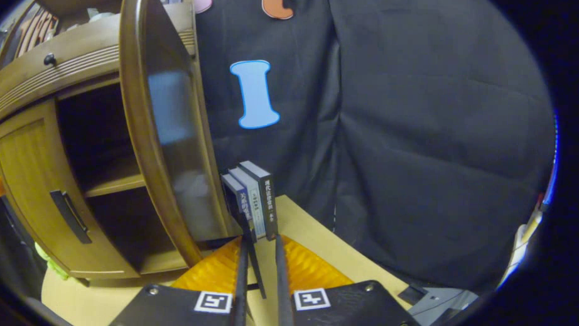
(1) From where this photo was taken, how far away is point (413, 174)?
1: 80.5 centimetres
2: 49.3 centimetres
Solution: 2
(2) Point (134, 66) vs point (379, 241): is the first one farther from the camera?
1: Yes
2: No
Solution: 2
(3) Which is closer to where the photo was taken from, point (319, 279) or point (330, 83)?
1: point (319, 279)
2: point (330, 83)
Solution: 1
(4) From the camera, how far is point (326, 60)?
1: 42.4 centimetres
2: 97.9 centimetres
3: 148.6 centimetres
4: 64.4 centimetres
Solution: 4
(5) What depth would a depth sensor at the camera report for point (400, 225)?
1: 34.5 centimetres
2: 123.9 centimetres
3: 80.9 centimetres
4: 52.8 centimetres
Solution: 4
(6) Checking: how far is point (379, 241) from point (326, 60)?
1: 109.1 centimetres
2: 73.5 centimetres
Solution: 2
